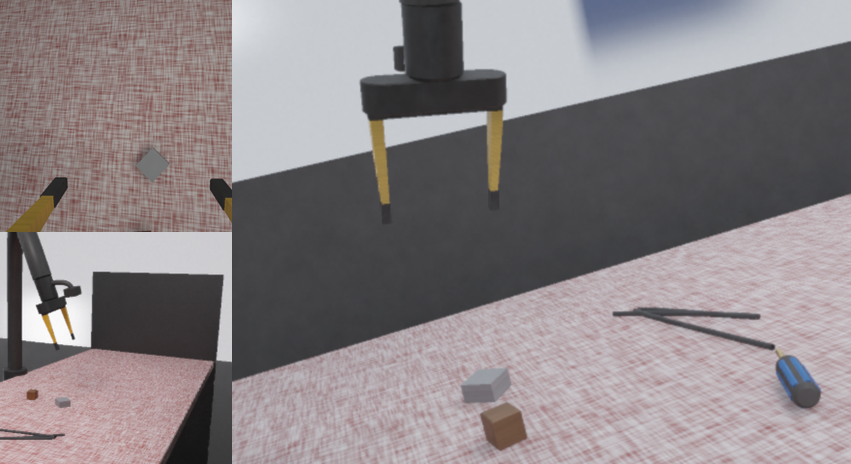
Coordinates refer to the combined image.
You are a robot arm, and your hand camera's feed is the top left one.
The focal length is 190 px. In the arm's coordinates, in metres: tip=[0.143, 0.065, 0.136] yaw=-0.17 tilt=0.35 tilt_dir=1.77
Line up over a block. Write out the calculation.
Block: pixel (152, 164)
Going straight down, the gripper lands at: (151, 159)
Error right in the picture ≈ 0.000 m
Error up in the picture ≈ -0.007 m
Picture right, in the arm's axes = (cos(yaw), sin(yaw)) = (cos(-0.17), sin(-0.17)) = (0.986, -0.169)
Picture up, in the arm's axes = (-sin(yaw), cos(yaw)) = (0.169, 0.986)
Move = error right · picture right + error up · picture up = 0.000 · (0.986, -0.169) + (-0.007) · (0.169, 0.986) = (-0.001, -0.007) m
Goal = tip + move = (0.143, 0.065) + (-0.001, -0.007) = (0.142, 0.058) m
Distance to move = √((-0.001)² + (-0.007)²) = 0.007 m
Already lined up (within 0.02 m)? 0.007 < 0.02, so yes
